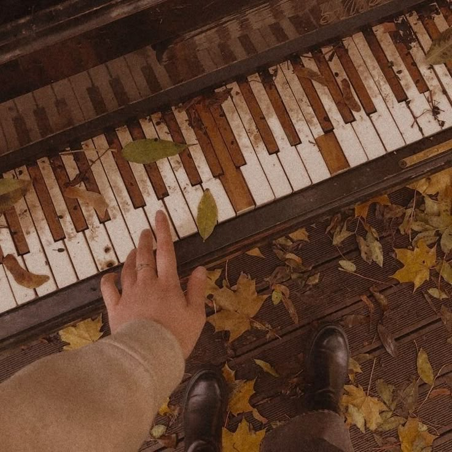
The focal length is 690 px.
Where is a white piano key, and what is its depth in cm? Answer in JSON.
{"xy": [34, 247], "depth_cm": 80.8}
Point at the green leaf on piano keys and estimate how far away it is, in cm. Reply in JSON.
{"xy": [151, 150], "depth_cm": 81.2}
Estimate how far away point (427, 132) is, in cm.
82.7
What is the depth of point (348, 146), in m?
0.825
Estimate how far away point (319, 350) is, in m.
1.033
